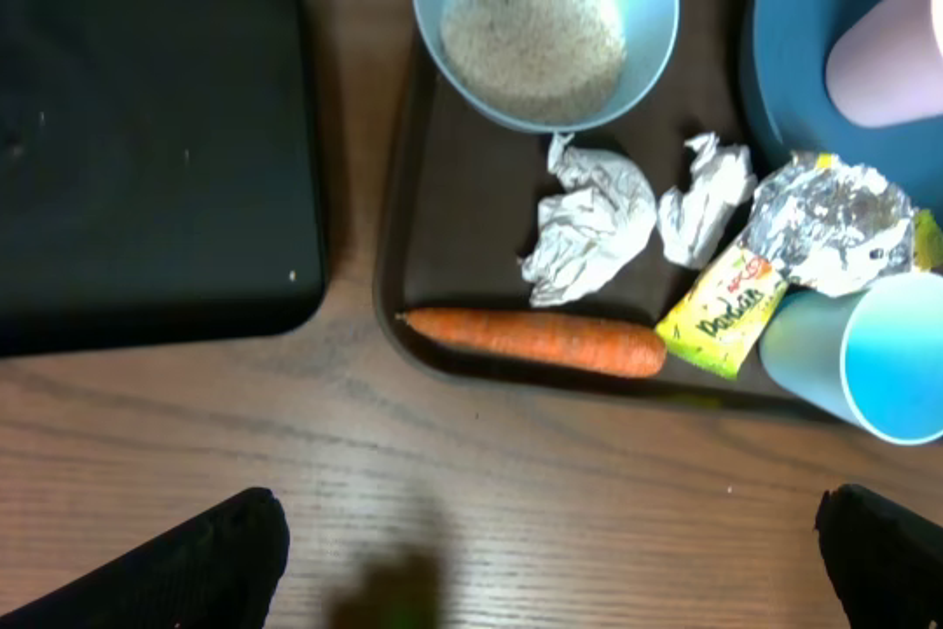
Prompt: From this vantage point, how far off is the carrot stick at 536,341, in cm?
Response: 27.9 centimetres.

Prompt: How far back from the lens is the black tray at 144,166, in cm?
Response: 26.0 centimetres.

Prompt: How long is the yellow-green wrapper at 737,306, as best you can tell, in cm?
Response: 6.7 centimetres.

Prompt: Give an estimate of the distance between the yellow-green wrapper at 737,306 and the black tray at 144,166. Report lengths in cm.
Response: 29.4 centimetres.

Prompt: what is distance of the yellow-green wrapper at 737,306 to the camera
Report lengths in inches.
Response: 11.6 inches.

